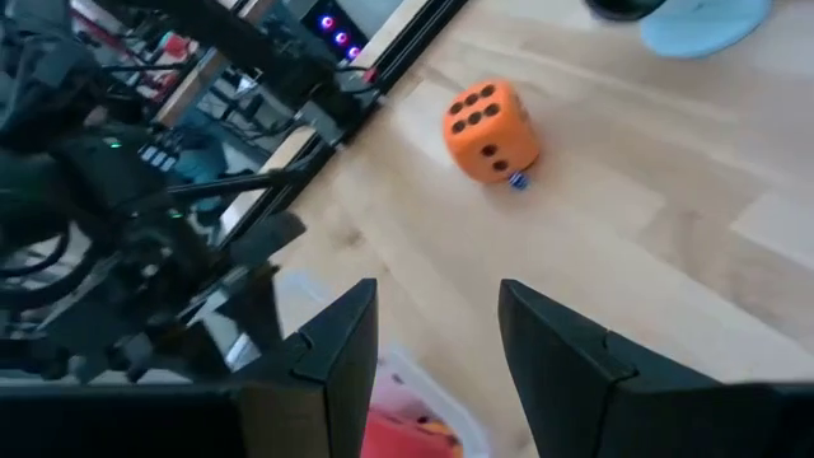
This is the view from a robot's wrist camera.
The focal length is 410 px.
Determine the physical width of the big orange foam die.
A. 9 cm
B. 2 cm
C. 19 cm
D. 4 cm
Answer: A.
